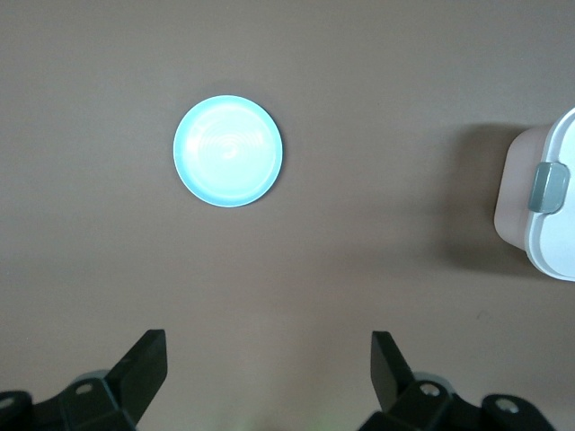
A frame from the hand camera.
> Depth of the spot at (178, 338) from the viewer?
66.0 cm
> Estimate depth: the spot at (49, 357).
67.3 cm
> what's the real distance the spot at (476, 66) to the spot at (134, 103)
57.9 cm
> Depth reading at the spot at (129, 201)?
62.1 cm
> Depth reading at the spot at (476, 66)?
57.0 cm
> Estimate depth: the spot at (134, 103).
59.4 cm
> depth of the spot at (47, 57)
58.6 cm
